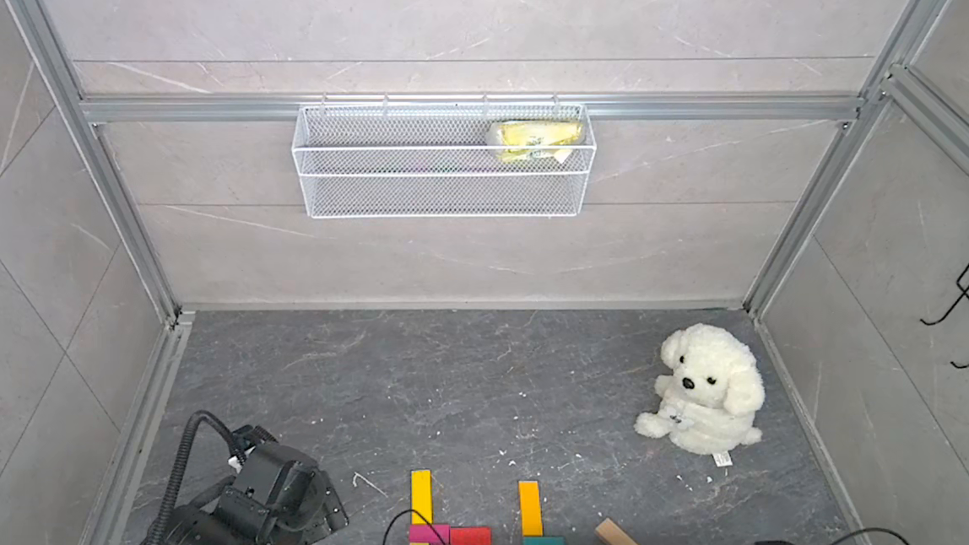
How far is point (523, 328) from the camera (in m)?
1.203
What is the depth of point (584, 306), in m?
1.248
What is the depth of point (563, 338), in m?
1.188
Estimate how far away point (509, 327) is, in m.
1.204
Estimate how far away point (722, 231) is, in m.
1.134
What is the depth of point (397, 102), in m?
0.919
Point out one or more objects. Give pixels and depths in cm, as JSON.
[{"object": "yellow sponge in basket", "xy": [514, 138], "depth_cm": 87.2}, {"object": "white plush dog", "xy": [710, 398], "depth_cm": 91.0}, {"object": "white wire basket", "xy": [486, 159], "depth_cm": 91.3}]
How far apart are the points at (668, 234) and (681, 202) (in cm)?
6.5
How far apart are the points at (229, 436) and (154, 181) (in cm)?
62.5
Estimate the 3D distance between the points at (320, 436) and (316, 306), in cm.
32.2
